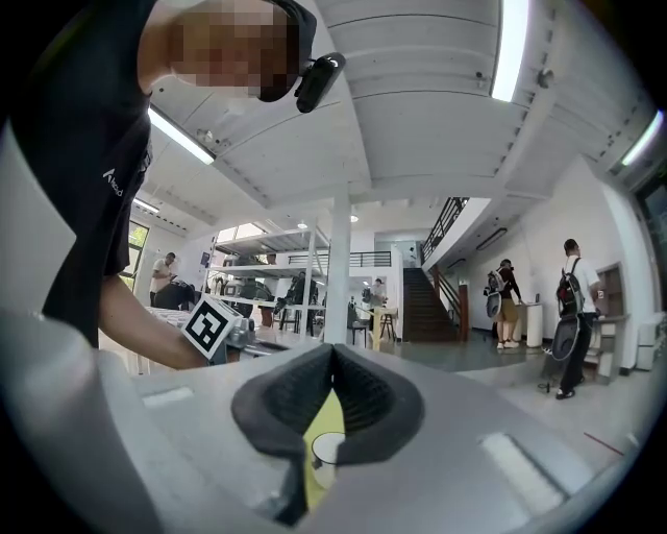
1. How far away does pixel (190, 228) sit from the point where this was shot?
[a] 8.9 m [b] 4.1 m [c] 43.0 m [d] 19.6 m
b
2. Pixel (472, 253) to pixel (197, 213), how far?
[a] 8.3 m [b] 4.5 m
a
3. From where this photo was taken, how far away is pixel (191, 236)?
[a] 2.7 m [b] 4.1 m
b
